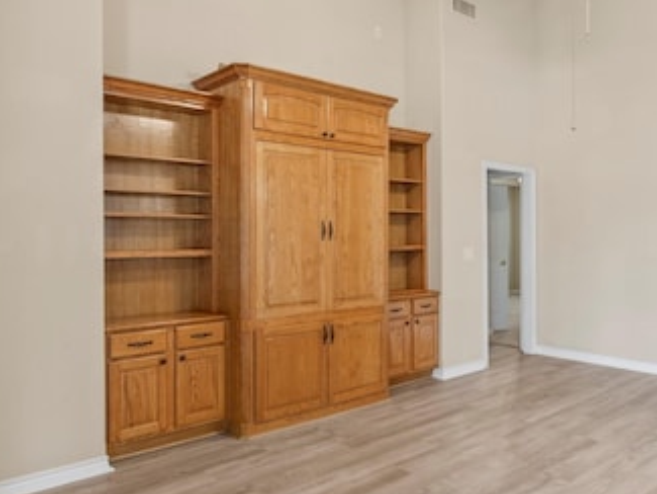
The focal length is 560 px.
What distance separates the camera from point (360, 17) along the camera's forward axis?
5.41 metres

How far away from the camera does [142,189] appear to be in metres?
4.20

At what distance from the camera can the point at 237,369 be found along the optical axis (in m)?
4.11

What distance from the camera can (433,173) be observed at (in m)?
5.38

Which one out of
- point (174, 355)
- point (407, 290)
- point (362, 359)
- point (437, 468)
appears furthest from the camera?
point (407, 290)

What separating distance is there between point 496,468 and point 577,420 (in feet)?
3.71

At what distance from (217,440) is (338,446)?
0.87 meters

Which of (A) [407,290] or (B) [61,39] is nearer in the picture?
(B) [61,39]

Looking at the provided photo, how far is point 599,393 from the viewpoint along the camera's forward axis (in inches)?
181

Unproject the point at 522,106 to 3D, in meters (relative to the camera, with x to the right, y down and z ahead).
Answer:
(2.24, -1.62, 6.05)

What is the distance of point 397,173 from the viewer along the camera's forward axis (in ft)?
18.3

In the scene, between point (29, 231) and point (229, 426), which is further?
point (229, 426)

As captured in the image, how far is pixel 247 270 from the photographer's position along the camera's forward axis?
407 cm

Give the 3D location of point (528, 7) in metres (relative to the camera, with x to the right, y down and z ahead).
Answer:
(2.33, -2.78, 6.08)

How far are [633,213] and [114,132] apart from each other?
15.4 feet

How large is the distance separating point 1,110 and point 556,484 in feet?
12.0

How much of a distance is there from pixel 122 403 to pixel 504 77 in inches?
187

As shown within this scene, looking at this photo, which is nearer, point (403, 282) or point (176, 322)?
point (176, 322)

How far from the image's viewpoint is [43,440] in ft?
11.4

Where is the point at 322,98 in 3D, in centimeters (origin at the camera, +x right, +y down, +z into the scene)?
(-1, -116, 441)

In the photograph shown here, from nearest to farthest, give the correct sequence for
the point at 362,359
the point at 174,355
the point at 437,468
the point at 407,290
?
the point at 437,468
the point at 174,355
the point at 362,359
the point at 407,290

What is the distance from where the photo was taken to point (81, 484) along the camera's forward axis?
3.51 m

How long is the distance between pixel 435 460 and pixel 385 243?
6.36 feet
